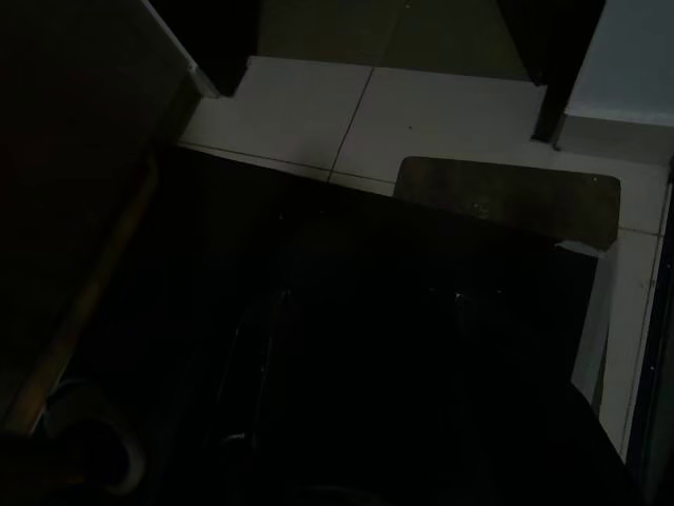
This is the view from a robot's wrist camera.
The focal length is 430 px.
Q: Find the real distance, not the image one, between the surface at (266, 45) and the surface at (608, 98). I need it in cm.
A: 83.6 cm
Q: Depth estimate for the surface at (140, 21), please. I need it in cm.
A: 86.1 cm
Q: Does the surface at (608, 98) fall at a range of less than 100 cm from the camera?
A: Yes
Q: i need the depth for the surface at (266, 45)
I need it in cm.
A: 114.6 cm
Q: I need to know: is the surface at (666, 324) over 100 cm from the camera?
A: No
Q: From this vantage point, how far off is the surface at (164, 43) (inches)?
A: 36.3 in
